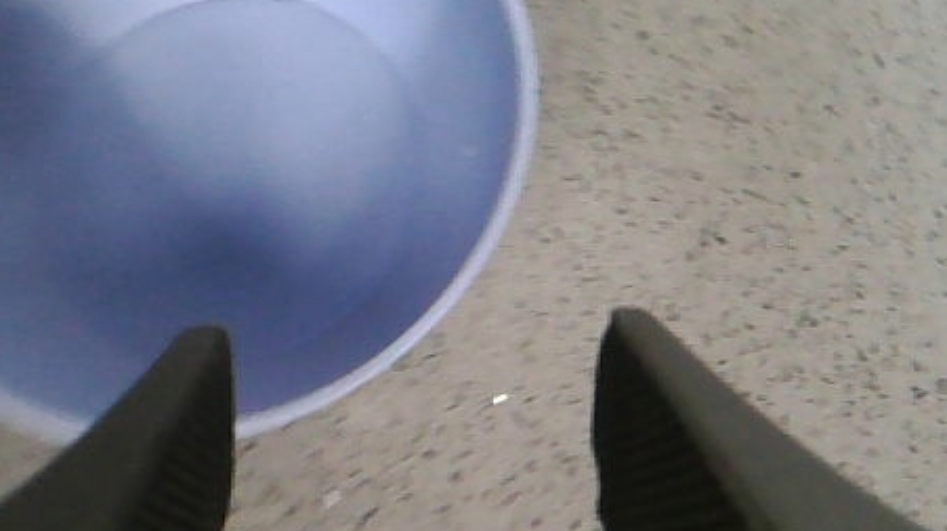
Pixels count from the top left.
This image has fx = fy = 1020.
Check whether the blue bowl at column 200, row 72 sits less than 40 cm away from the jaw tips. Write 1 for yes and 0 for no.
1
